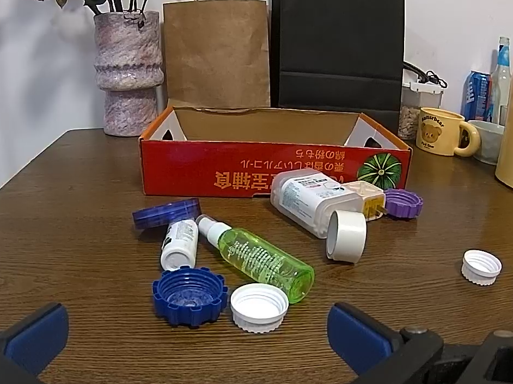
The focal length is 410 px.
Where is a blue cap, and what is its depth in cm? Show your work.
Pixel: (187, 295)
Edges: (153, 296), (227, 296)
Size in the image = 227 - 153 = 74 px
True size ≈ 5.2 cm
Distance = focal length · true size / size in the image = 410 · 5.2 / 74 = 28.8 cm
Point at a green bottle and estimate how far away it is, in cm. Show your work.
Pixel: (250, 254)
Edges: (242, 271), (262, 239)
Size in the image = √((262 - 242)² + (271 - 239)²) = 38 px
True size ≈ 3.0 cm
Distance = focal length · true size / size in the image = 410 · 3.0 / 38 = 32.4 cm
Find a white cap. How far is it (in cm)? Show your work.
Pixel: (260, 305)
Edges: (231, 308), (287, 308)
Size in the image = 287 - 231 = 56 px
True size ≈ 3.9 cm
Distance = focal length · true size / size in the image = 410 · 3.9 / 56 = 28.6 cm
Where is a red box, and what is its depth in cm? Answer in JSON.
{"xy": [193, 150], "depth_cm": 46.1}
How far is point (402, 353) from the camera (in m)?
0.081
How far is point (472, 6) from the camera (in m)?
0.727
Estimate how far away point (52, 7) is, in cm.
76.3
